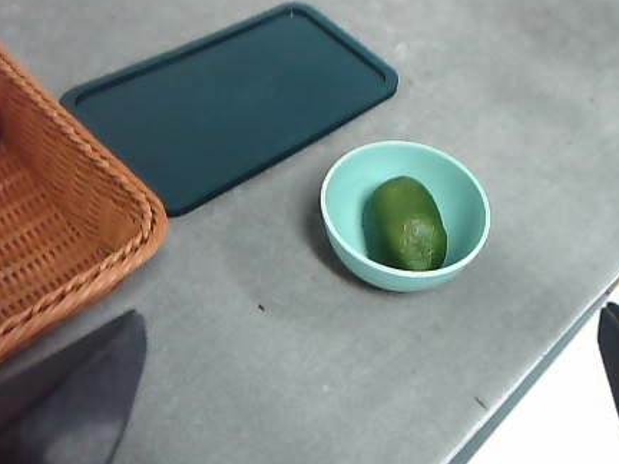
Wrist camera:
After turning this image 90 degrees to the left, is the avocado in the bottom or top half?
=> top
If the camera had to dodge the avocado, which way should it dodge, right or left?
=> left
